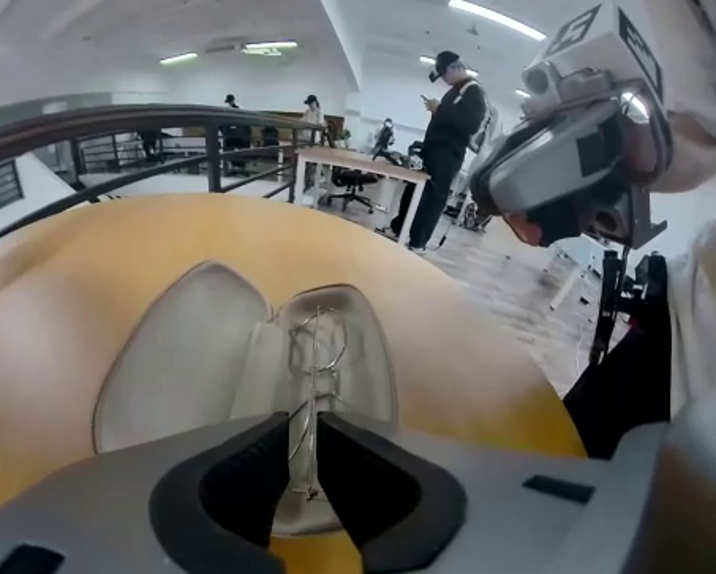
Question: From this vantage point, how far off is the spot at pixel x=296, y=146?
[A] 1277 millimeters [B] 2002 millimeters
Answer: B

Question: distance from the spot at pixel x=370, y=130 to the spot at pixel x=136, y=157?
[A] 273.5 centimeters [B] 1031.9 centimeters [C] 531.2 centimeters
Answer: C

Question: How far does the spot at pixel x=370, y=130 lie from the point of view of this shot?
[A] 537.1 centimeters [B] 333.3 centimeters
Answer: A

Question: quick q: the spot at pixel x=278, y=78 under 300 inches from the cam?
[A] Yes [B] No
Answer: A

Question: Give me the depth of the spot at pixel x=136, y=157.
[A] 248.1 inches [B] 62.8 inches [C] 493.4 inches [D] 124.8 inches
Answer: D

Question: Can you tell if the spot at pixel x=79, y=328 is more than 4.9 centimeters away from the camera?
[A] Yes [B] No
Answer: A

